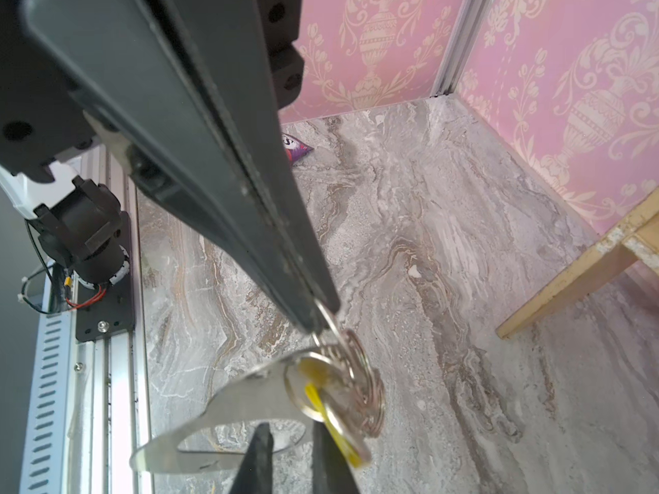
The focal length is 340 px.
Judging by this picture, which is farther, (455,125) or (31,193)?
(455,125)

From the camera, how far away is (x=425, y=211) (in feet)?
1.982

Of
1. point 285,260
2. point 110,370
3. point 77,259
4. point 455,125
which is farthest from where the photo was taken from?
point 455,125

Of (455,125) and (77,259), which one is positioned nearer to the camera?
(77,259)

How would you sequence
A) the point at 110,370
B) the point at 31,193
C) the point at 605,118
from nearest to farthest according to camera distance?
the point at 31,193 < the point at 110,370 < the point at 605,118

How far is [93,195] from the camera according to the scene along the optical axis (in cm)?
36.0

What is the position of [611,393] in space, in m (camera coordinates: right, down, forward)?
(0.341, 0.168, 0.462)

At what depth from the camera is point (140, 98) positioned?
0.200 ft

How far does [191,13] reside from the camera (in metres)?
0.064

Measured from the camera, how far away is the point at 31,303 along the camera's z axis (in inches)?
16.71

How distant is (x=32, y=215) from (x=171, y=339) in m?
0.205

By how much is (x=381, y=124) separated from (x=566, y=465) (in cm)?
58.9

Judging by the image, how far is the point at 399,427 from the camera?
15.96 inches

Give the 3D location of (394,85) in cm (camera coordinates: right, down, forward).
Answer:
(14.7, -35.4, 82.2)

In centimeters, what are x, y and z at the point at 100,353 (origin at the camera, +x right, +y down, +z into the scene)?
(-29.0, 12.6, 40.3)

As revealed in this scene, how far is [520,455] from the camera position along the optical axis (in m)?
0.408

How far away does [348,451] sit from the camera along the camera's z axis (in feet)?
0.284

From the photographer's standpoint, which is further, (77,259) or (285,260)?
(77,259)

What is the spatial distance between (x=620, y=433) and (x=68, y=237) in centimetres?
65.8

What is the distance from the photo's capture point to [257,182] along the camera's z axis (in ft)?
0.226

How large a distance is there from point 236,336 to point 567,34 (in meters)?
0.696

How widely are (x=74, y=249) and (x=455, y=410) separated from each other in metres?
0.470

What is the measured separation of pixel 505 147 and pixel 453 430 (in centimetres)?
53.9
